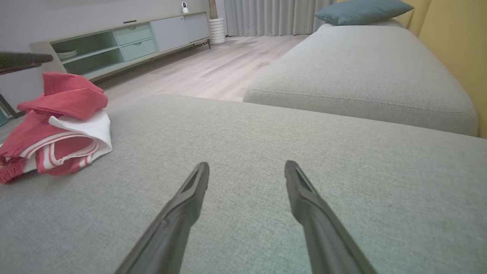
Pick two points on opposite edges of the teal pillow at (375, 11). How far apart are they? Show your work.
Physical size ≈ 61.2 cm
Endpoints: (316, 13), (408, 11)
Size in pixels = √((408 - 316)² + (13 - 11)²) = 92 px
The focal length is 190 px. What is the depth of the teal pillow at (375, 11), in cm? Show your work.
Distance = focal length · physical size / size in pixels = 190 · 61.2 / 92 = 126.4 cm
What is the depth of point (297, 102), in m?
0.484
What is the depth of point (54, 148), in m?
0.236
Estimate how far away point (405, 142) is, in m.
0.228
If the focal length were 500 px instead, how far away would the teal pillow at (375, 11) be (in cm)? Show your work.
Distance = focal length · physical size / size in pixels = 500 · 61.2 / 92 = 332.6 cm
